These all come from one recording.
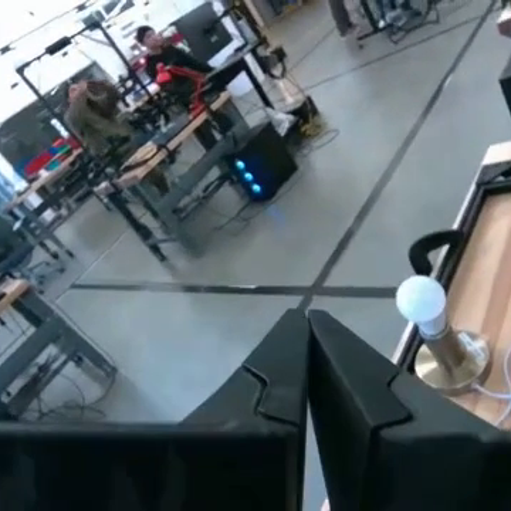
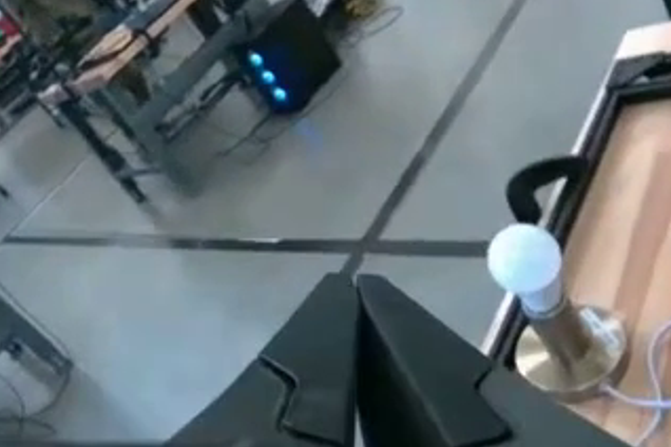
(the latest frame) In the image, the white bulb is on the right.
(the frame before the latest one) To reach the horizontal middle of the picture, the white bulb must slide left.
